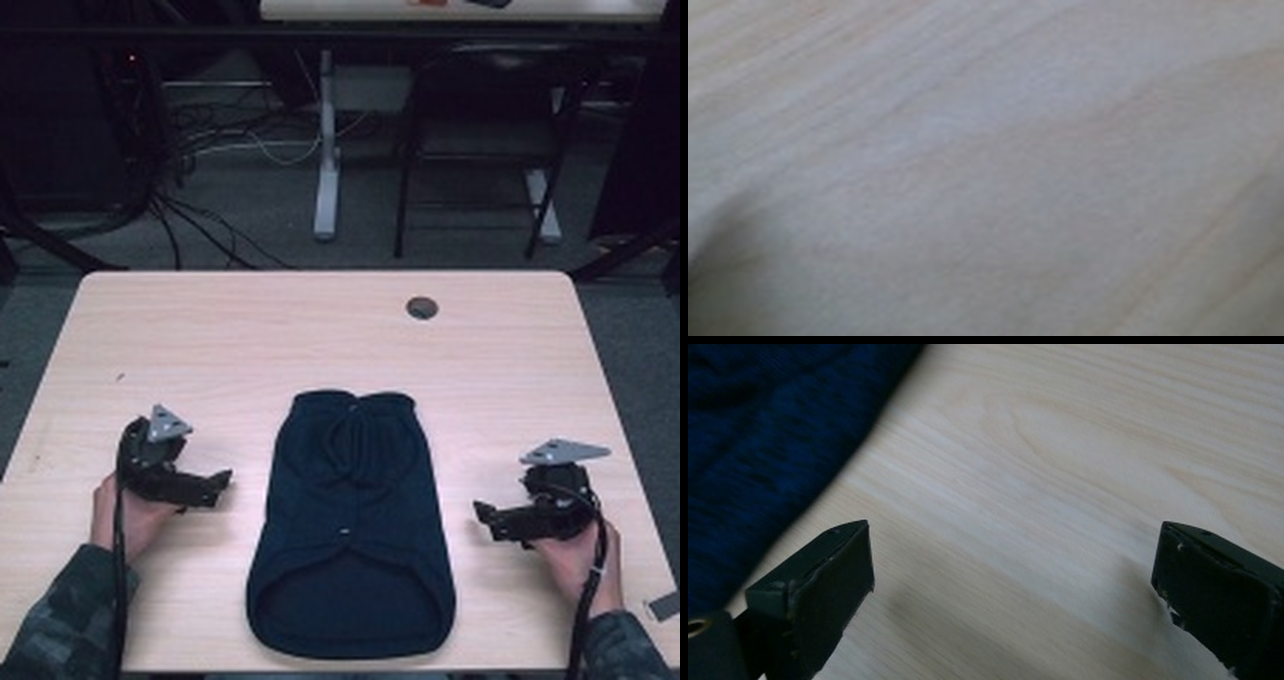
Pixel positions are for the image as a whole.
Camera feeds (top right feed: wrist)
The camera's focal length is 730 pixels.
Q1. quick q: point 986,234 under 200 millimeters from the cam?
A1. Yes

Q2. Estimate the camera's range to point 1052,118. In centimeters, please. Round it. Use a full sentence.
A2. In this image, the depth of point 1052,118 is roughly 11 centimeters.

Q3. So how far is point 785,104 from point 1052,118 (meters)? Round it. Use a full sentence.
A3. The distance from point 785,104 to point 1052,118 is 0.04 meters.

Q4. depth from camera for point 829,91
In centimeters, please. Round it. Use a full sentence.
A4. Point 829,91 sits 11 centimeters from the camera.

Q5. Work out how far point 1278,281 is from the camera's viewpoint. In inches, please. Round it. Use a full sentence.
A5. Along the camera's viewing axis, point 1278,281 is 4 inches out.

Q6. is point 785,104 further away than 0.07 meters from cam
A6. Yes

